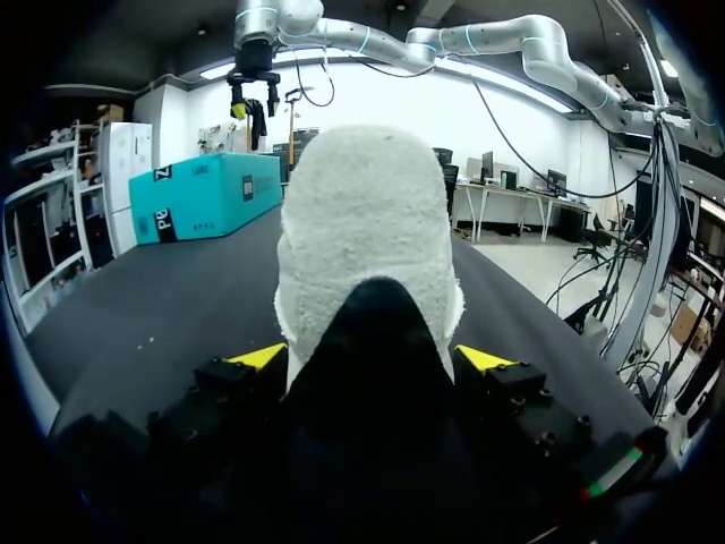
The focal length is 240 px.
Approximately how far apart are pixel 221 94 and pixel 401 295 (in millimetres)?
4028

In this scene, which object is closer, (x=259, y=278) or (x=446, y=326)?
(x=446, y=326)

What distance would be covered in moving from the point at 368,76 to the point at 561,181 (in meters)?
3.635

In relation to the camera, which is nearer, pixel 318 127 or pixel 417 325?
pixel 417 325

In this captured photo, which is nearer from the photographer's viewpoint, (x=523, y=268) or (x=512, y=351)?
(x=512, y=351)

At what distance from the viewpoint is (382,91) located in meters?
2.572

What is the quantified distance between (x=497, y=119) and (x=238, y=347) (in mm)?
4073

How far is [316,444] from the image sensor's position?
71mm

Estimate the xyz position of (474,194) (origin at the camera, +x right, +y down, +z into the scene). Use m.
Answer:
(1.548, -1.054, 3.134)

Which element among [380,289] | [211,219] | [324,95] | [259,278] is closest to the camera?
[380,289]

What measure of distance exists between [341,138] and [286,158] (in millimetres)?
3011

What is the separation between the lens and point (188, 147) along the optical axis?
2.565 meters

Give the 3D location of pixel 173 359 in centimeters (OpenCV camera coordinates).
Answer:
(-13.3, 6.4, 11.3)

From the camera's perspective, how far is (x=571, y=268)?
2220mm

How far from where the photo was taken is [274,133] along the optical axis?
2.510 meters

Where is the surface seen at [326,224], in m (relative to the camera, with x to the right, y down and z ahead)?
(-0.012, -0.012, 0.068)

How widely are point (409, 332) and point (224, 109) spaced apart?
3900 mm

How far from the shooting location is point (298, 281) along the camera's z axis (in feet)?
0.235

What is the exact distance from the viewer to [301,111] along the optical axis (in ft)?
8.546

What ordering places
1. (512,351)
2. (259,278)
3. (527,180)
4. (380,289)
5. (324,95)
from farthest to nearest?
1. (527,180)
2. (324,95)
3. (259,278)
4. (512,351)
5. (380,289)

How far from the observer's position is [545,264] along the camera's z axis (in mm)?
2318

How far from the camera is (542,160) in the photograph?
3.028m

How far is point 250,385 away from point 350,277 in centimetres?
4.9
